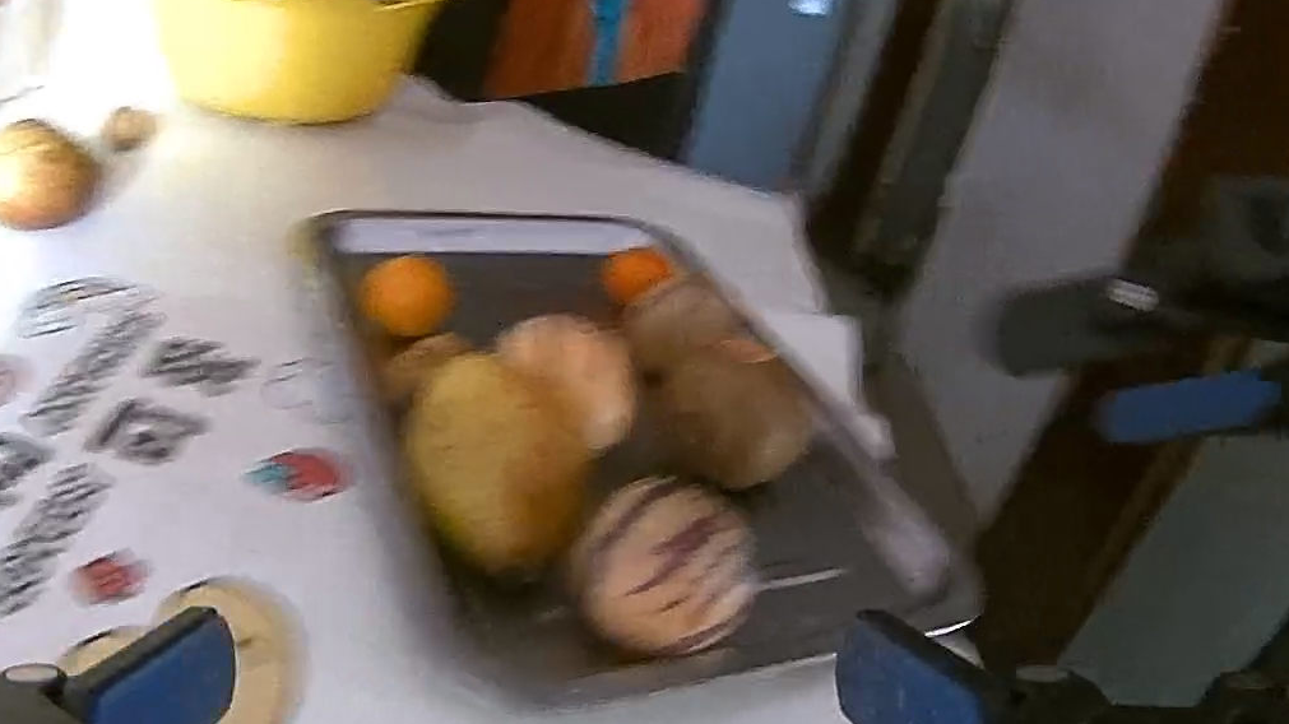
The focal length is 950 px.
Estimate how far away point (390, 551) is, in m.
0.278
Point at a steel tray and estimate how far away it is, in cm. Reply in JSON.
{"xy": [821, 525], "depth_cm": 33.5}
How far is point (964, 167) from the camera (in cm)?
161.9
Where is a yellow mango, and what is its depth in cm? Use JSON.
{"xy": [496, 462], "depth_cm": 26.2}
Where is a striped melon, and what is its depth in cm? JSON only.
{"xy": [662, 564], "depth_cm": 24.2}
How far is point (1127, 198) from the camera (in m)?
1.026
